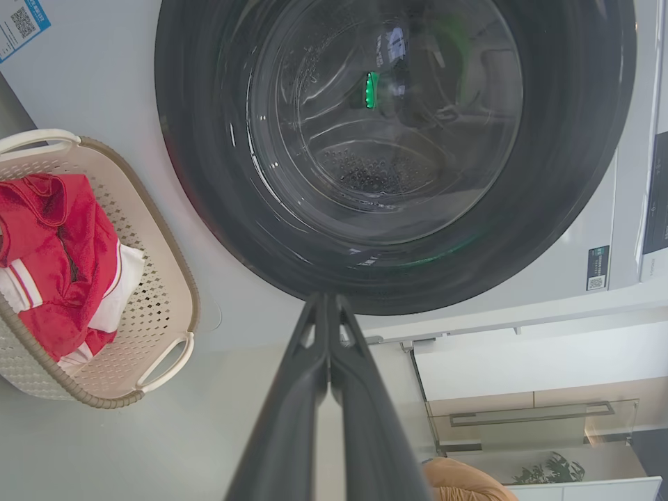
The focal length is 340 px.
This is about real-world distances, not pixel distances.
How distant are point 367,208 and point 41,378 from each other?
1.385 ft

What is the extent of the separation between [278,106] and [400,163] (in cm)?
17.0

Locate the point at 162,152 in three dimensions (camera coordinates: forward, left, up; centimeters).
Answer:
(42.7, 21.8, 12.6)

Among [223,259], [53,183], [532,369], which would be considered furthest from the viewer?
[532,369]

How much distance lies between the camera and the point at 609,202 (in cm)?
39.9

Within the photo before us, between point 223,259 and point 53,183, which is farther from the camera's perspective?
point 223,259

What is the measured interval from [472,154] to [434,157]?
0.145 ft

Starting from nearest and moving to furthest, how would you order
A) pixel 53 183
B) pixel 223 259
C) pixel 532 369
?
1. pixel 53 183
2. pixel 223 259
3. pixel 532 369

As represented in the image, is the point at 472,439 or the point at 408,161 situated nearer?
the point at 408,161

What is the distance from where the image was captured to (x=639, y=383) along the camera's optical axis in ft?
8.859

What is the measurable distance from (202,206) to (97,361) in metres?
0.274

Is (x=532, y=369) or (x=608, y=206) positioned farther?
(x=532, y=369)

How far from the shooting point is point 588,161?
32.1cm

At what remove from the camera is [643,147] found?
0.370 meters

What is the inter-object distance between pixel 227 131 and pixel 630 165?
0.455 meters

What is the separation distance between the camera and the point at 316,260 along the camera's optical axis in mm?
451

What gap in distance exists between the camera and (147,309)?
1.625 ft

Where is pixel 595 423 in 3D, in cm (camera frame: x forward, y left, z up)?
(298.4, -238.2, -157.0)

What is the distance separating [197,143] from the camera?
38.6 cm

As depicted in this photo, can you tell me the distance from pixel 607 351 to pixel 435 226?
3.051 meters

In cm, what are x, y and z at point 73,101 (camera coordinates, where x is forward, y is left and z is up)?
(40.3, 32.1, 18.4)

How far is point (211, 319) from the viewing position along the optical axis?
22.30 inches

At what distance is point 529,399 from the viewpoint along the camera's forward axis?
2986mm
